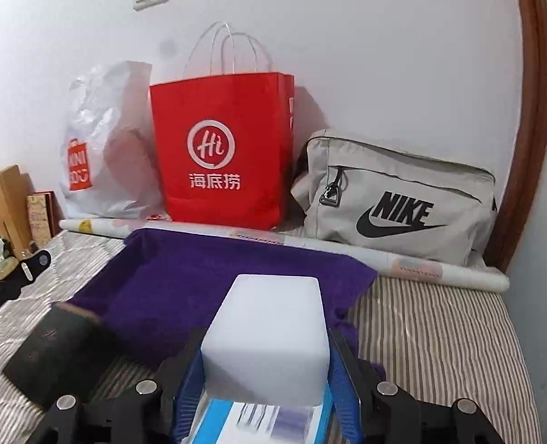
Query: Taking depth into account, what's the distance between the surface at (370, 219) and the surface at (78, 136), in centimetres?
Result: As the crow flies, the surface at (370, 219) to the surface at (78, 136) is 54.1 cm.
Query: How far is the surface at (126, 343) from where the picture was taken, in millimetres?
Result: From the lens, the surface at (126, 343) is about 242 mm away.
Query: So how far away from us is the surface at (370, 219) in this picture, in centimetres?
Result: The surface at (370, 219) is at a depth of 40.0 cm.
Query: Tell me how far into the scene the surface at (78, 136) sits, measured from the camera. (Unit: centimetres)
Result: The surface at (78, 136) sits 42.5 cm from the camera.
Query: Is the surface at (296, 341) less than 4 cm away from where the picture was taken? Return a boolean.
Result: false
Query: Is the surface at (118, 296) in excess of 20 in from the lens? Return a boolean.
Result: false
